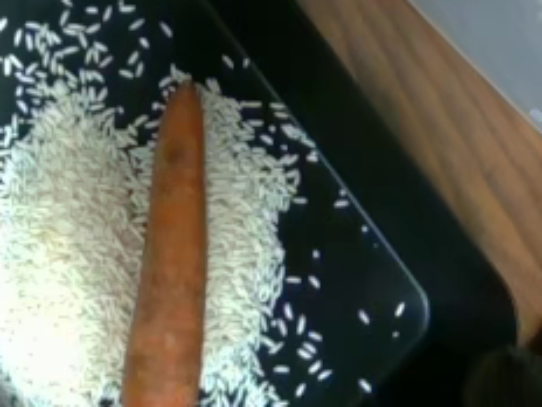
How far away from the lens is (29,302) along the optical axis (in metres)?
0.27

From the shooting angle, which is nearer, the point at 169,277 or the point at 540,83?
the point at 169,277

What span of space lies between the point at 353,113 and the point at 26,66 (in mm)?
127

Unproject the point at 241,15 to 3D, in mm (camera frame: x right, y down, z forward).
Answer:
(-12, -75, 303)

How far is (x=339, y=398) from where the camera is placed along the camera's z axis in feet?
1.08

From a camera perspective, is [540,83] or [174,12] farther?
[540,83]

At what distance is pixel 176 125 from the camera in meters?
0.29

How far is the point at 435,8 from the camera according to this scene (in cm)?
34.5

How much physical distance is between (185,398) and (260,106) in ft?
0.39

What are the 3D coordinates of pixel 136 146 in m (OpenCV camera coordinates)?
(-0.053, -0.022, 0.292)

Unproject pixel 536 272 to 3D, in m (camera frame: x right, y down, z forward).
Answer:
(0.115, 0.029, 0.376)

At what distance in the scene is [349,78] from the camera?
0.29 metres

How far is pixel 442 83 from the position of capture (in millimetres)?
360

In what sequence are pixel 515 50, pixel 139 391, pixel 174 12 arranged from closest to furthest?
1. pixel 139 391
2. pixel 174 12
3. pixel 515 50

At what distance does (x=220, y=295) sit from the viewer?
30.5 centimetres

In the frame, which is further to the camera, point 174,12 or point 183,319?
point 174,12

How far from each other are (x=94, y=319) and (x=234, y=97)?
10.4 centimetres

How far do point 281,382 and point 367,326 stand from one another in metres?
0.04

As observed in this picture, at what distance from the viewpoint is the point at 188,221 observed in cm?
27.9

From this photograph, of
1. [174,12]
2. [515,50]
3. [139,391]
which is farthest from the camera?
[515,50]

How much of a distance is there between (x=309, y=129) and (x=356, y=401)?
112 millimetres

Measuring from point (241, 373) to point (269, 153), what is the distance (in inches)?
3.45

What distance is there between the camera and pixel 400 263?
0.34 metres
